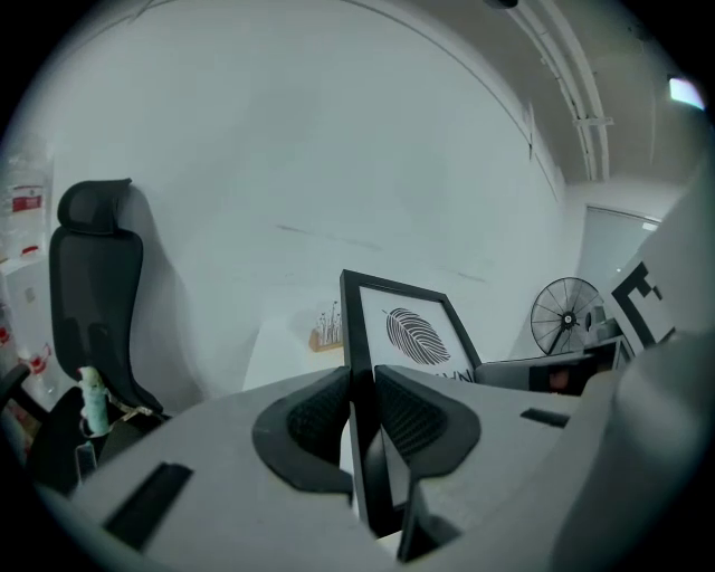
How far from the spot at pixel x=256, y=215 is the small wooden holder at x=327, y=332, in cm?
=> 39.1 centimetres.
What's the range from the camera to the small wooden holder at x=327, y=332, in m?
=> 0.481 metres.
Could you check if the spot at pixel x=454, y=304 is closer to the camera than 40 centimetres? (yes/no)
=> No.
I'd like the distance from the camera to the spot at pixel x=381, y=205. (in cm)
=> 51.2 centimetres.
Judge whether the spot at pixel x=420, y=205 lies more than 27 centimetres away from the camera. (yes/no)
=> Yes.
